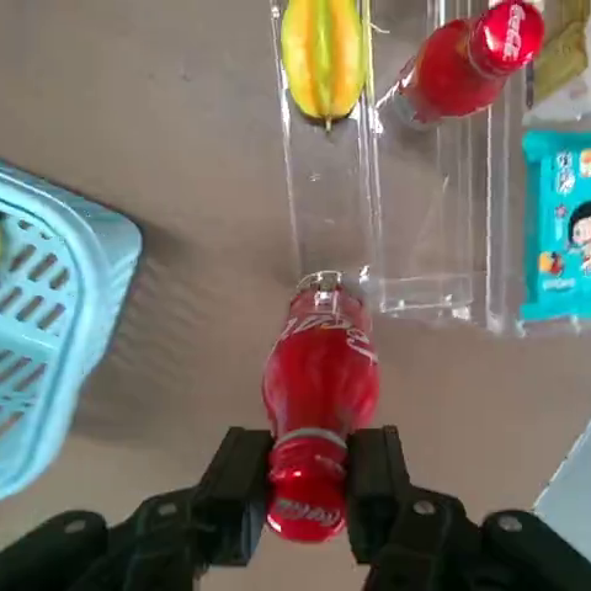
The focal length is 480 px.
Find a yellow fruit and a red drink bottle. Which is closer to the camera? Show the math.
Yellow fruit: pixel (324, 42), depth ~ 36.9 cm
Red drink bottle: pixel (456, 76), depth ~ 24.6 cm
Compare the depths: 24.6 < 36.9
Closer: red drink bottle
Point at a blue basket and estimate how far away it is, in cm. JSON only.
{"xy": [26, 335], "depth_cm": 48.7}
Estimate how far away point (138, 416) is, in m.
0.522
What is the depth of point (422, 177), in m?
0.467
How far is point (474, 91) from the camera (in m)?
0.249
